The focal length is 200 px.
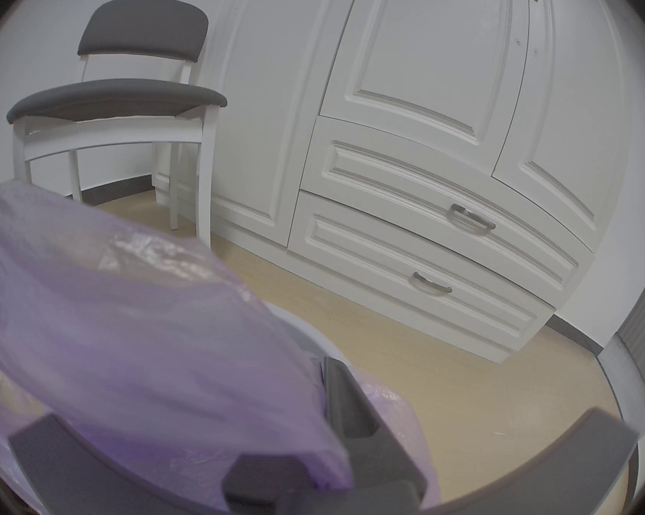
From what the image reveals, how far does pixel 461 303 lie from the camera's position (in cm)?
44.9

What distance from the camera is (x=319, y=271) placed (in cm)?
58.1

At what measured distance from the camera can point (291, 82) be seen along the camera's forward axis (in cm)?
37.4

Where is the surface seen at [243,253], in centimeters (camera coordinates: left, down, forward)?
(26.8, -1.5, 64.2)

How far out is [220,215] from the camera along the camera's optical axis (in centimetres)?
62.9

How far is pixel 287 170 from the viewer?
0.48m

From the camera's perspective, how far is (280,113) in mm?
418

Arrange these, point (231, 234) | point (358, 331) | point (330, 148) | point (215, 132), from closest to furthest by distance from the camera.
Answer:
point (215, 132) < point (330, 148) < point (358, 331) < point (231, 234)

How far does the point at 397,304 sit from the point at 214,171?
2.308ft

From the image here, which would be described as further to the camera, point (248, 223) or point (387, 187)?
point (248, 223)

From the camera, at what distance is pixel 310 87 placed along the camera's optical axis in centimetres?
36.9

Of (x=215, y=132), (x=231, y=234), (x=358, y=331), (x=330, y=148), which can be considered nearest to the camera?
(x=215, y=132)

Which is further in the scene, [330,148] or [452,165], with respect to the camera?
[330,148]

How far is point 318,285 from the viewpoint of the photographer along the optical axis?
1.978 feet

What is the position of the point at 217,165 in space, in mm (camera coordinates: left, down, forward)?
(337, -296, 549)

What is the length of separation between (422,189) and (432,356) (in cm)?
43.3

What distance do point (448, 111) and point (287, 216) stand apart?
0.46m

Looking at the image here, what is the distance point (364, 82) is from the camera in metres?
0.33

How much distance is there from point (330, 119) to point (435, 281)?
45.6 centimetres

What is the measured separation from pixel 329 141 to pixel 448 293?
469 millimetres

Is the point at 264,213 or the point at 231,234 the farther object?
the point at 231,234

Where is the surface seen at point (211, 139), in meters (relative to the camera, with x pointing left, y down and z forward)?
(0.201, -0.215, 0.295)

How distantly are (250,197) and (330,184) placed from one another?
253 millimetres
